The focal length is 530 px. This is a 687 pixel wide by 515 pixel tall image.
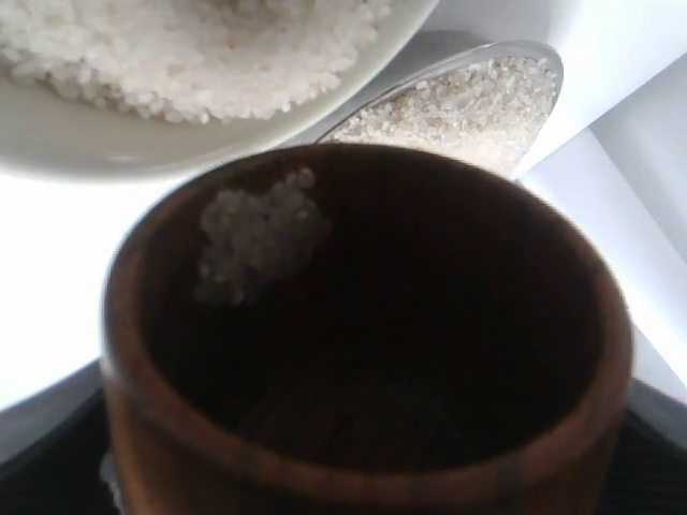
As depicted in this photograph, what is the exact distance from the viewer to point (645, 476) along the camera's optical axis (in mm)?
75

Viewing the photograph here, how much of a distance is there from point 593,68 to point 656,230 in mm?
199

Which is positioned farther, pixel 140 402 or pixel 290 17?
pixel 290 17

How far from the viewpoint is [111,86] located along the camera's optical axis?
0.117 metres

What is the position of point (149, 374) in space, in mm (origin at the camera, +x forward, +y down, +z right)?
(66, 17, -24)

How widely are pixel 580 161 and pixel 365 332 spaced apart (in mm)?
490

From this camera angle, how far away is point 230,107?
136 mm

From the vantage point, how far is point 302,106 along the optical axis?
0.147 meters

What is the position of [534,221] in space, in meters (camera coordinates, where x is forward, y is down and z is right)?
(0.098, -0.003, 0.035)

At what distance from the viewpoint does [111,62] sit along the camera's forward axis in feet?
0.367

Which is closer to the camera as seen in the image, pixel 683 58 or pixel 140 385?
pixel 140 385

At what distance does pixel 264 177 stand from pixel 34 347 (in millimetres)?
249

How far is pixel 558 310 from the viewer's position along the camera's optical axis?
0.094 meters

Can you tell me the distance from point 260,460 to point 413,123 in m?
0.170

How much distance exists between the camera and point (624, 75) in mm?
461

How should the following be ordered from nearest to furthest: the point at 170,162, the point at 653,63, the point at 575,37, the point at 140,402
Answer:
1. the point at 140,402
2. the point at 170,162
3. the point at 575,37
4. the point at 653,63

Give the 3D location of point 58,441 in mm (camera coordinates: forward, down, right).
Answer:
(74, 28, -39)

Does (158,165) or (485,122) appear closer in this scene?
(158,165)

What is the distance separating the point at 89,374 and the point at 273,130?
0.081 m

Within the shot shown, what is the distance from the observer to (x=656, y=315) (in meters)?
0.503

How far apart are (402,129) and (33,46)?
0.436 ft

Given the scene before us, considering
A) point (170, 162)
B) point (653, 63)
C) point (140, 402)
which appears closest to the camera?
point (140, 402)

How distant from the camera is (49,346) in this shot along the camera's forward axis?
0.296m
